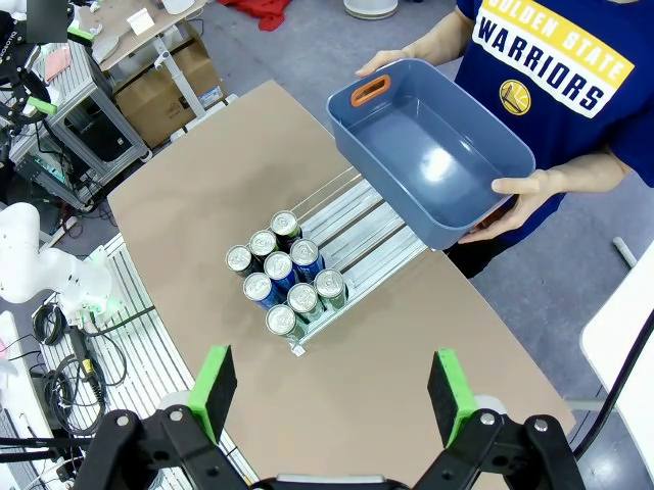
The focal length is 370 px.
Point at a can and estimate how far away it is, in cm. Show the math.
Location: (283, 279)
Edge pixels: (271, 279), (291, 262)
Size in the image = sqrt((291 - 271)^2 + (279 - 262)^2) = 26 px
True size: about 4.7 cm
Distance from the camera = focal length * true size / size in the image = 370 * 4.7 / 26 = 66.9 cm
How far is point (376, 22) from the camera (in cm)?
220.7
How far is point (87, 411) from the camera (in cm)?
85.5
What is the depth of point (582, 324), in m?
1.50
